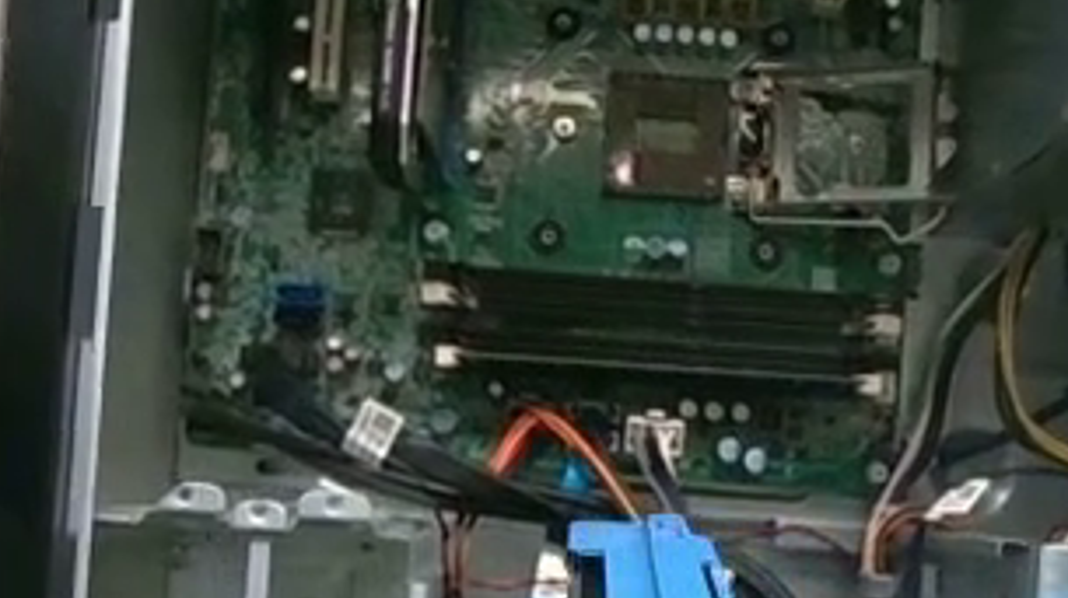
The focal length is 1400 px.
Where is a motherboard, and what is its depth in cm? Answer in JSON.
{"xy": [583, 106], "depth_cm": 47.8}
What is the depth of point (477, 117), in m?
0.477
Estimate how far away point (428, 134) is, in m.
0.427
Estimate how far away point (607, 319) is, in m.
0.466
